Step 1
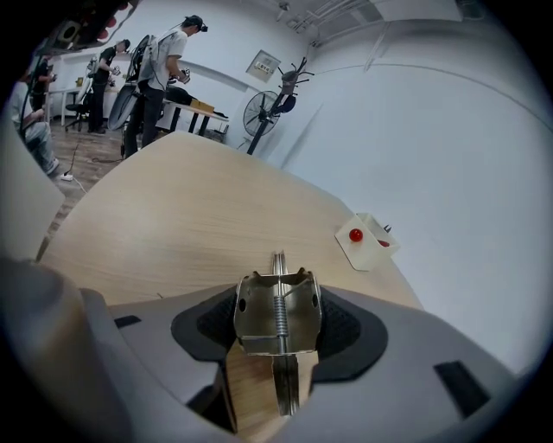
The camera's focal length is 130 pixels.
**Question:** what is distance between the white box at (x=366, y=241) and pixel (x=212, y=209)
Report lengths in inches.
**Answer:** 12.6 in

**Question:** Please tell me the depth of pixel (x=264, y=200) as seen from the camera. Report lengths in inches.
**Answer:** 11.7 in

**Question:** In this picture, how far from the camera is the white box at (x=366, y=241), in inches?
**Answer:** 10.3 in

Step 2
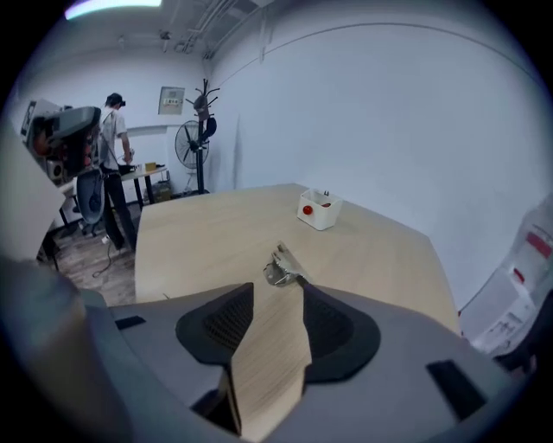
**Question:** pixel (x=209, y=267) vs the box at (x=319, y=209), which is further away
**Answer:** the box at (x=319, y=209)

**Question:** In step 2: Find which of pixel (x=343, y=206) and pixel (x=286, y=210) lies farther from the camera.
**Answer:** pixel (x=343, y=206)

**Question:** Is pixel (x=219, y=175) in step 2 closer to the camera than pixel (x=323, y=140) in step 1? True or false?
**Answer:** false

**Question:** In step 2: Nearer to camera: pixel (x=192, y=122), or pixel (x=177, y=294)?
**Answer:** pixel (x=177, y=294)

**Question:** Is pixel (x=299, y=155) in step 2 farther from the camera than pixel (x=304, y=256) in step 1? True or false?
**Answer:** true

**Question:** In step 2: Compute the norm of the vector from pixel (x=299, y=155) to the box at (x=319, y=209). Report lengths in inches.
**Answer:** 30.5 in

